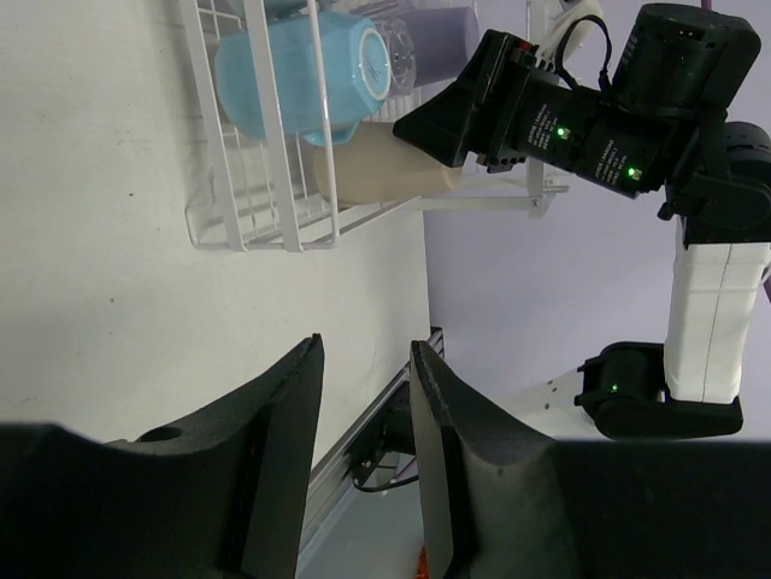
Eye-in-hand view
I need to move sideways to line up with the dish rack at (260, 202), and the move is 117 mm left.
Along where the gripper points, the separation between its tips and the cup at (378, 169) is 284 mm.
From the hand's current position, the light blue mug at (357, 66) is to the left.
The fingertips would come level with the light blue mug at (357, 66) after a forward move of 232 mm.
